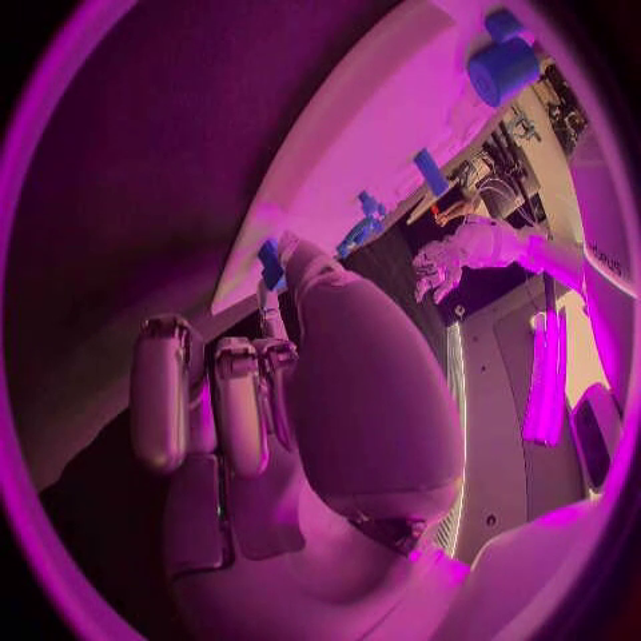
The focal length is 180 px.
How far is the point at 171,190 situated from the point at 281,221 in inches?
2.92

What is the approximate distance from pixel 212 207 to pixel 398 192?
0.871 ft

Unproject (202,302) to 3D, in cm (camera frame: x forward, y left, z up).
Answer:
(14.0, 10.1, 1.3)

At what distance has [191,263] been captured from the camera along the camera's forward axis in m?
0.094

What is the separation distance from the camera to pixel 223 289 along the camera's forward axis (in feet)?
0.462

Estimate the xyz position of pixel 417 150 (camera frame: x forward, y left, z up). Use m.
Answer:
(0.109, -0.084, 0.114)

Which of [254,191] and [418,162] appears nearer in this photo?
[254,191]

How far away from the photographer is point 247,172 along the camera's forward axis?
0.235 ft

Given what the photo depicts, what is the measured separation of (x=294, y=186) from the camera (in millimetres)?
81

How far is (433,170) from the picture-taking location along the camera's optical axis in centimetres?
11.5

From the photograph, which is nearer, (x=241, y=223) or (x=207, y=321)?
(x=241, y=223)

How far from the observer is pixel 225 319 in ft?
0.725

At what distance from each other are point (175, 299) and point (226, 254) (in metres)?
0.047

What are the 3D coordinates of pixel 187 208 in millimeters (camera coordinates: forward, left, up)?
(63, 58, 41)

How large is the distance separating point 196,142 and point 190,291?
0.308ft

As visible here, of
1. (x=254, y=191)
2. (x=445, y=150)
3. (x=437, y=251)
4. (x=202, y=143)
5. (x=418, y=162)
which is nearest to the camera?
(x=202, y=143)

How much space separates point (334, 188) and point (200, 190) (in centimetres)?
7.7

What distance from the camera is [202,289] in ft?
0.409

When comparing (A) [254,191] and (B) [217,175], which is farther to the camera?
(A) [254,191]

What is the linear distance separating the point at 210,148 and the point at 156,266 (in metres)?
0.059

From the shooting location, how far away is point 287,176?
7.7cm

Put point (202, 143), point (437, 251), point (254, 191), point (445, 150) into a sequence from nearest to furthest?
point (202, 143) → point (254, 191) → point (445, 150) → point (437, 251)

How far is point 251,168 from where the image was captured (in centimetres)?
7.1
